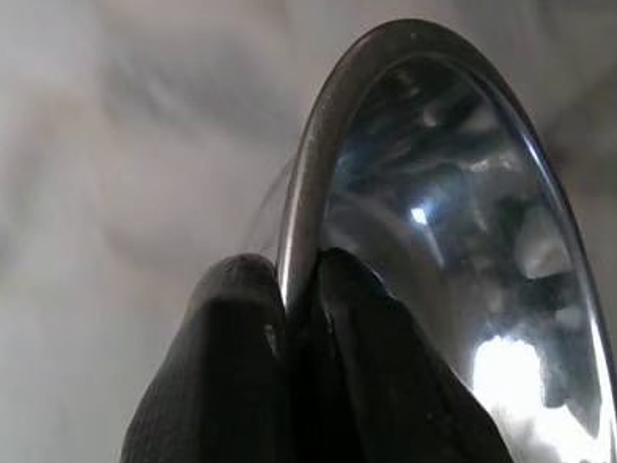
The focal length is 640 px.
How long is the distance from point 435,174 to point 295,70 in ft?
2.26

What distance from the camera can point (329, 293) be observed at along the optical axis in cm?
8.0

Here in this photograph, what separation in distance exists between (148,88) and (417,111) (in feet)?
2.22

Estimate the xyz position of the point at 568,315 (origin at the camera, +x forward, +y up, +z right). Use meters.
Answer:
(0.211, -0.027, 0.082)

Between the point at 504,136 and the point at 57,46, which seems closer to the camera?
the point at 504,136

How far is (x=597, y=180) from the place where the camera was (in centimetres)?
91.7

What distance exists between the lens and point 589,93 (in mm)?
971

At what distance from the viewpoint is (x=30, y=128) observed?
74.1 cm

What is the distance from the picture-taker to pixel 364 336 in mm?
71

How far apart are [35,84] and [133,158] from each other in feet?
0.51

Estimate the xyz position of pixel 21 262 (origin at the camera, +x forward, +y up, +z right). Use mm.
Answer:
(664, -34, -313)

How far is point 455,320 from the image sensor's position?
20.5 centimetres

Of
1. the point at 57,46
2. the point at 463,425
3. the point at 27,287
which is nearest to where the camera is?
the point at 463,425

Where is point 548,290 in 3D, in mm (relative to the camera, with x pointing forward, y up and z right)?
(212, -19, 76)

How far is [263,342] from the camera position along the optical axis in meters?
0.07

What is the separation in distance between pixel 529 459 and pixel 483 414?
150 mm

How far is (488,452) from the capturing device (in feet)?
0.21

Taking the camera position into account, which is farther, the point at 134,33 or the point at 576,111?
the point at 576,111

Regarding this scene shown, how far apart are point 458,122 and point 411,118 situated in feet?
0.06

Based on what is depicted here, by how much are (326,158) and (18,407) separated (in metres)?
0.62

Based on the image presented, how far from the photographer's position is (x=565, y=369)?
210 millimetres

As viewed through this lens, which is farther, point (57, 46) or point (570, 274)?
point (57, 46)

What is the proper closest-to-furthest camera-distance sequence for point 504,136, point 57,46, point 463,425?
point 463,425, point 504,136, point 57,46
